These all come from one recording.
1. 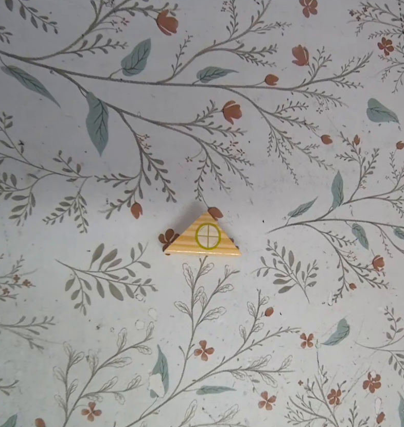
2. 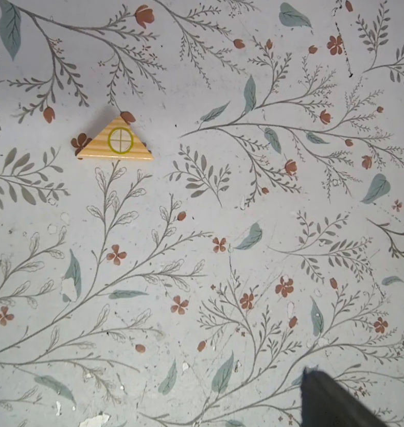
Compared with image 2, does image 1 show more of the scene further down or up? Up
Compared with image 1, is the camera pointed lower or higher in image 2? Lower
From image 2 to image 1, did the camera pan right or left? Left
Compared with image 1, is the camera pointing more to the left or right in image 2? Right
